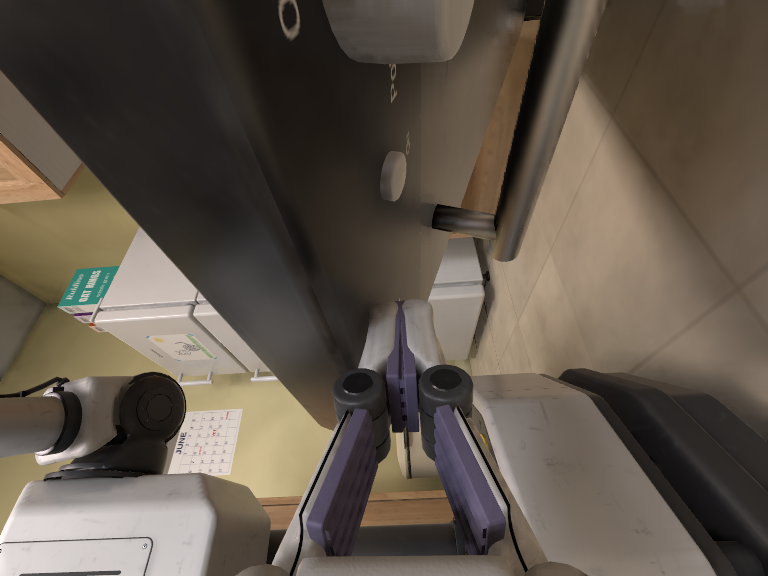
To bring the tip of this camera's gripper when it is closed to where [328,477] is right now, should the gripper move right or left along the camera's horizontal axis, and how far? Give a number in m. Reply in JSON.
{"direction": "left", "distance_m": 0.019}

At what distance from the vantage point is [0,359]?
202.2cm

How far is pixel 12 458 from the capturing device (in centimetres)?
176.2

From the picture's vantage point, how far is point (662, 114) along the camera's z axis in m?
0.42

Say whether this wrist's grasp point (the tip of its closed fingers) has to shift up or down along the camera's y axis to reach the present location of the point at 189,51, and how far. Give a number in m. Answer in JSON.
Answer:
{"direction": "up", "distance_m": 0.053}

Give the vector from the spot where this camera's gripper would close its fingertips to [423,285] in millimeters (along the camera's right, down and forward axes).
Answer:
(23, -24, 140)

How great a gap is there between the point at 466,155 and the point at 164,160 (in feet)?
1.00

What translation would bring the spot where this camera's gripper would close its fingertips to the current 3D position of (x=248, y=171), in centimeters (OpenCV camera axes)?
(-3.0, -4.2, -7.3)

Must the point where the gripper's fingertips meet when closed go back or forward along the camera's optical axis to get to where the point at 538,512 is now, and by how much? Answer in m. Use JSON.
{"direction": "forward", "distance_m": 0.115}

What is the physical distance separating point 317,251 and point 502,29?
39.5 centimetres

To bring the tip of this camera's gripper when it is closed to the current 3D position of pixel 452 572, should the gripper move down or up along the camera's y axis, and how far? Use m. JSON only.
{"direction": "down", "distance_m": 0.019}

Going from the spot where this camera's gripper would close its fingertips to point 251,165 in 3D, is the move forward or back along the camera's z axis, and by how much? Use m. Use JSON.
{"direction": "back", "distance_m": 0.074}

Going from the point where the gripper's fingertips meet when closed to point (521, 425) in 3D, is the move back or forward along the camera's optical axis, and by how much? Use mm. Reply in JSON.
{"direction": "forward", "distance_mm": 185}

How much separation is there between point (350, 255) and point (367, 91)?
4.3 cm

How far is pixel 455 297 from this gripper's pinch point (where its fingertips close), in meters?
1.12

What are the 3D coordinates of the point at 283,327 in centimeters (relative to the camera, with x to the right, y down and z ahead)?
(-3.3, 1.3, 11.8)

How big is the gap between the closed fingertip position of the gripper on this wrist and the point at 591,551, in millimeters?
211

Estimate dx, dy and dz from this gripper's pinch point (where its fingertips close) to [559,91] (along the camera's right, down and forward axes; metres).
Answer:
(0.067, -0.105, 0.017)

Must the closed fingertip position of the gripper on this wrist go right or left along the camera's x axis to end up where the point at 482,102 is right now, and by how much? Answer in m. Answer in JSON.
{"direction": "right", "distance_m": 0.089}

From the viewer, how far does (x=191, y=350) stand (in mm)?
1494
